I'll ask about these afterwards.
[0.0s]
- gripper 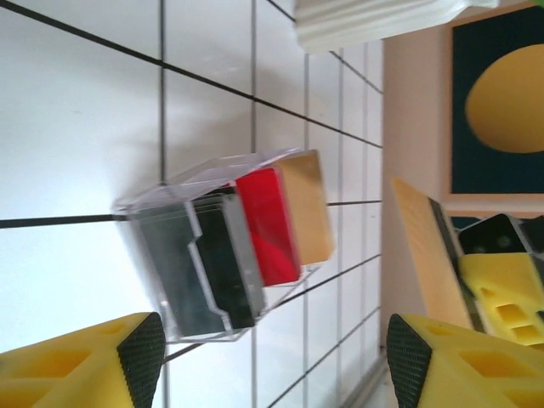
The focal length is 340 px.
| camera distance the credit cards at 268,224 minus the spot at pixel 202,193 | 38 millimeters |
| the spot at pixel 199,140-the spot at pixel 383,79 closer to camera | The spot at pixel 199,140 |
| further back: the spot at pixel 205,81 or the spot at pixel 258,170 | The spot at pixel 205,81 |
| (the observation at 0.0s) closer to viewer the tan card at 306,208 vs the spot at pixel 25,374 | The spot at pixel 25,374 |
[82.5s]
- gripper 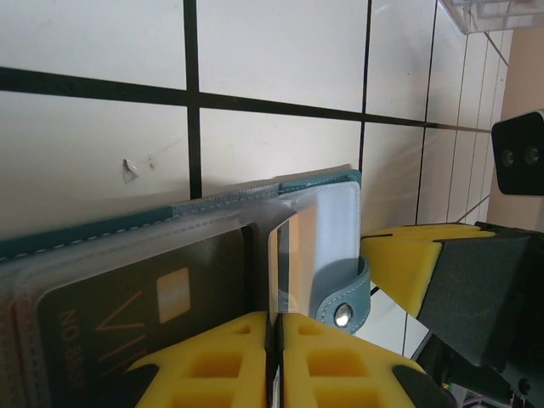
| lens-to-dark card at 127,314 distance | 71 millimeters |
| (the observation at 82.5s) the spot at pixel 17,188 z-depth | 60 millimeters |
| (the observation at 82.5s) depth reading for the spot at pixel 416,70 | 207 millimeters |
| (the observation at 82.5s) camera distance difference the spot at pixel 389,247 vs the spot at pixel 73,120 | 94 millimeters |
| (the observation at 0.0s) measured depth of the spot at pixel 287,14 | 348 millimeters |
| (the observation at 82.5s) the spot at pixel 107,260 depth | 67 millimeters |
